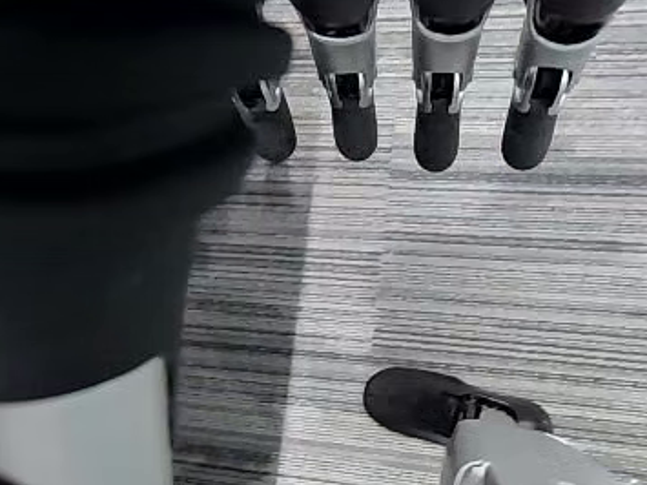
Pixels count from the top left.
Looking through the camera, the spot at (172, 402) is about 90 millimetres away.
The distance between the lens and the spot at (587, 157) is 556 millimetres.
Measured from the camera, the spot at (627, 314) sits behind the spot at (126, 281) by 444 millimetres.
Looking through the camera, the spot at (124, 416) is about 79 millimetres away.
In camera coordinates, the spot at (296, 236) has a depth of 640 millimetres.
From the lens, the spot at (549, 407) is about 516 millimetres away.
